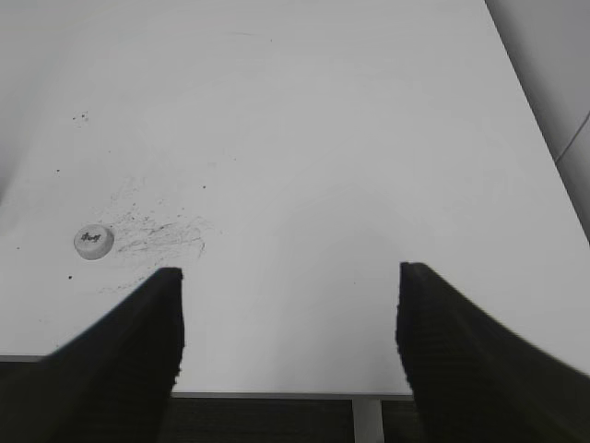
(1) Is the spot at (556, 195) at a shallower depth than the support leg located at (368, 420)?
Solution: Yep.
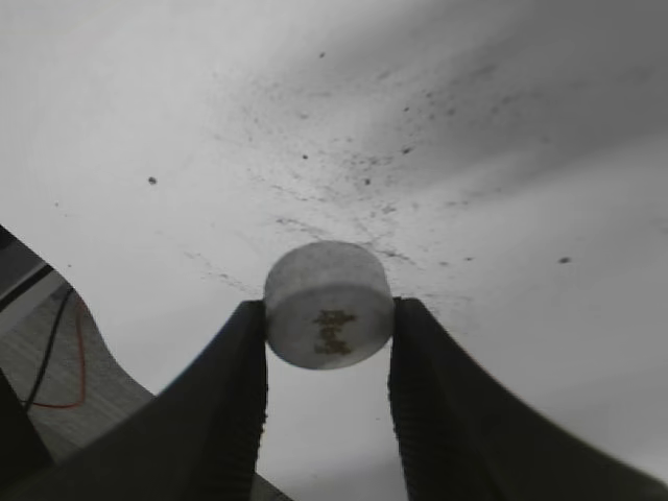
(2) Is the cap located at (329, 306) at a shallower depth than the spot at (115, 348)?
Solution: Yep.
